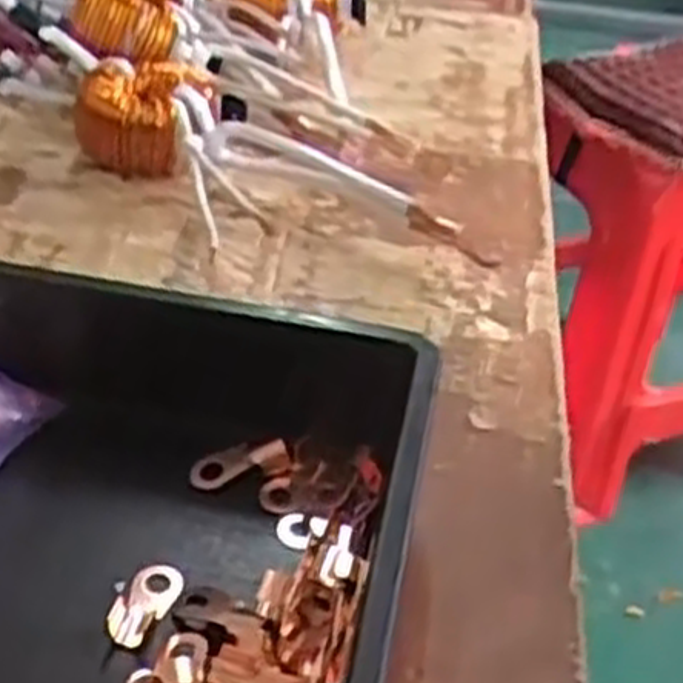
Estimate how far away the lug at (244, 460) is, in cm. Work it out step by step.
Edge pixels: (188, 479), (287, 449)
Physical span ≈ 4.5 cm
Apparent span = √((287 - 188)² + (479 - 449)²) = 103 px
Focal length ≈ 1190 px
Distance from the camera = focal length · physical span / apparent span = 1190 · 4.5 / 103 = 52.0 cm
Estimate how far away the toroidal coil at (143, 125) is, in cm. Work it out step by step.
Edge pixels: (78, 90), (214, 90)
Physical span ≈ 8.3 cm
Apparent span = 214 - 78 = 136 px
Distance from the camera = focal length · physical span / apparent span = 1190 · 8.3 / 136 = 72.6 cm
